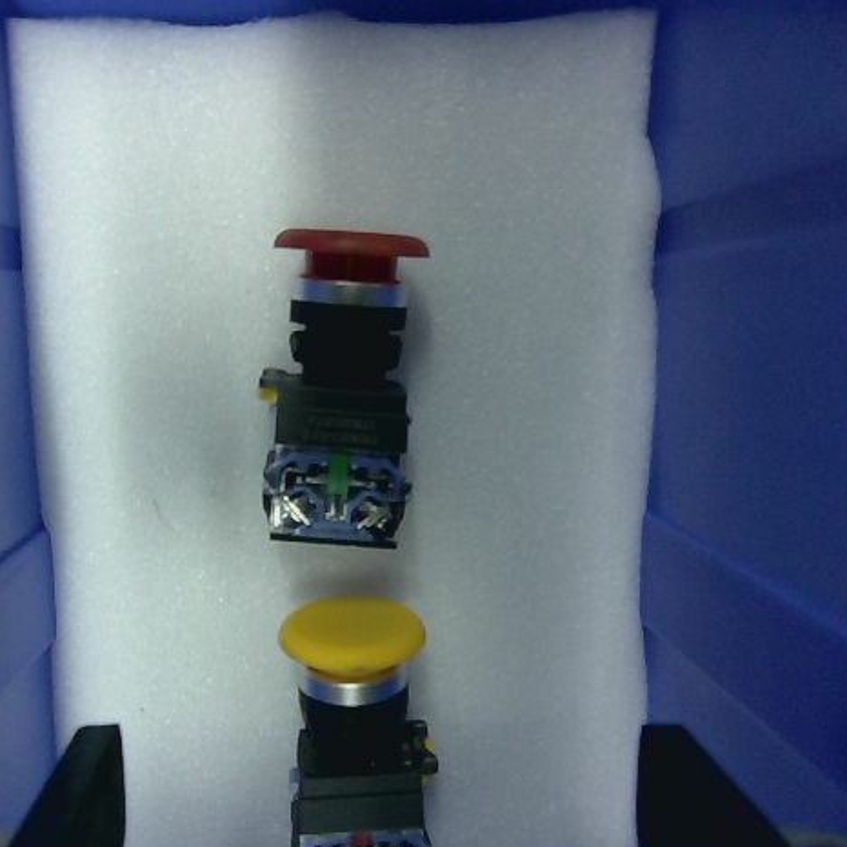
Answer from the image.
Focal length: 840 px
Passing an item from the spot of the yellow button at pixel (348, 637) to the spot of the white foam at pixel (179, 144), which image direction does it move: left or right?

left

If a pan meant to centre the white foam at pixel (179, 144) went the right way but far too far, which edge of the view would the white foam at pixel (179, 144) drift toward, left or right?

right

